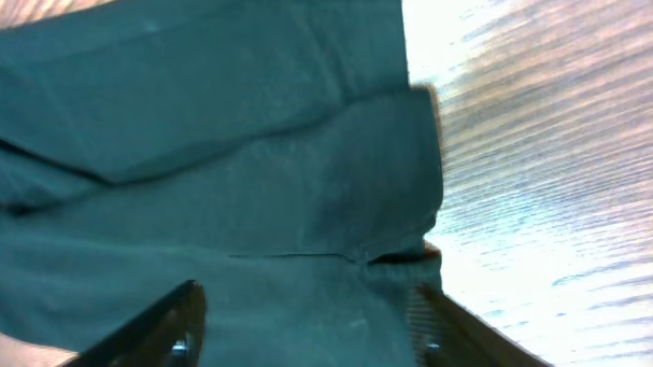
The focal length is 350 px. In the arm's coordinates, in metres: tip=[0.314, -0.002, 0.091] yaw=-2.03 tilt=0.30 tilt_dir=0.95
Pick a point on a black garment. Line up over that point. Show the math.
Black garment: at (202, 141)
Where the gripper would land: (361, 172)
Gap right in the image ≈ -0.096 m
Gap up in the image ≈ 0.006 m
Image right, in the arm's axes = (cos(yaw), sin(yaw)) = (cos(-2.03), sin(-2.03)) = (-0.443, -0.896)
Image up, in the arm's axes = (-sin(yaw), cos(yaw)) = (0.896, -0.443)
Move = gap right * image right + gap up * image up = -0.096 * (-0.443, -0.896) + 0.006 * (0.896, -0.443) = (0.048, 0.083) m
Target = tip + move = (0.314, -0.002) + (0.048, 0.083) = (0.362, 0.081) m
Length of the move = sqrt(0.048^2 + 0.083^2) = 0.096 m
Lined up before moving (within 0.02 m)? 0.096 >= 0.02, so no
